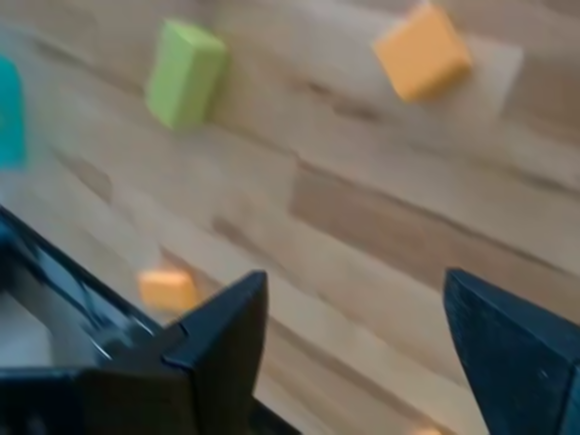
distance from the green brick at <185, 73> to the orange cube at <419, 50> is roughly 5.9 in
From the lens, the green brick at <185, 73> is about 9.9 in away.
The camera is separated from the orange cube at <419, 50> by 6.6 in.
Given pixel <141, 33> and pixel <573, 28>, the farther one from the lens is pixel <141, 33>.
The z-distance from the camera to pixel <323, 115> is 9.3 in.
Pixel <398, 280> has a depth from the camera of 9.4 in.
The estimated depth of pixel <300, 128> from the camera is 9.8 in.
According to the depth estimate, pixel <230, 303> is 3.3 in from the camera.
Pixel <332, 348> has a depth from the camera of 11.2 in.
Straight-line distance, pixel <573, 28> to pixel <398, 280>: 6.1 in.
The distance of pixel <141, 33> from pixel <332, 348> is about 10.8 in.
